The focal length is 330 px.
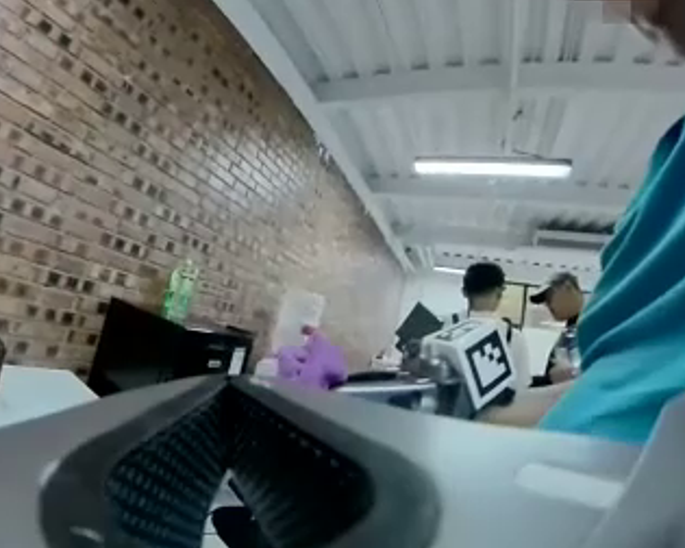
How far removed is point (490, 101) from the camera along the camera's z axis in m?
2.366

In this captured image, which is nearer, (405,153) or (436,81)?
(436,81)

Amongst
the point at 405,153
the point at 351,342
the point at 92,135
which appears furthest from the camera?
the point at 351,342

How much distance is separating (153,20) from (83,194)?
2.457ft

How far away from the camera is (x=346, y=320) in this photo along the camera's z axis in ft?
12.102

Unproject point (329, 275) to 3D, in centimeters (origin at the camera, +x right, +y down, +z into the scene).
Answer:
(-10.9, 1.0, 294.9)

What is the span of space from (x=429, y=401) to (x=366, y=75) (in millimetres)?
2467

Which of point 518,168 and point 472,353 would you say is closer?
point 472,353

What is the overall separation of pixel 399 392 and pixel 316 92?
2523 millimetres

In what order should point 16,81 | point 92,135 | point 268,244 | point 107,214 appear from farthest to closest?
point 268,244
point 107,214
point 92,135
point 16,81

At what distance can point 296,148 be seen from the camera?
206.4cm

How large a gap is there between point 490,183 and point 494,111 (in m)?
1.136

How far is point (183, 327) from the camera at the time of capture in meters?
0.850

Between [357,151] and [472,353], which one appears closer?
[472,353]

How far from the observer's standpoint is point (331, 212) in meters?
2.776

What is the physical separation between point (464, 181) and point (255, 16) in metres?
2.844

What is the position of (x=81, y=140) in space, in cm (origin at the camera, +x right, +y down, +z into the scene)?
(-78.1, -40.8, 73.8)

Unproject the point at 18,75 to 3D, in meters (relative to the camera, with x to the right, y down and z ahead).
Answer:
(-0.840, -0.539, 0.493)

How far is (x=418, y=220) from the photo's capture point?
16.603 feet

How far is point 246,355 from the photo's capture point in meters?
1.148

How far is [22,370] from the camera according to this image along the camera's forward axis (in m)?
0.664

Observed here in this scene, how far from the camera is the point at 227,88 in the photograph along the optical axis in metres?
1.345

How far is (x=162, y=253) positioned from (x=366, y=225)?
2.867 metres
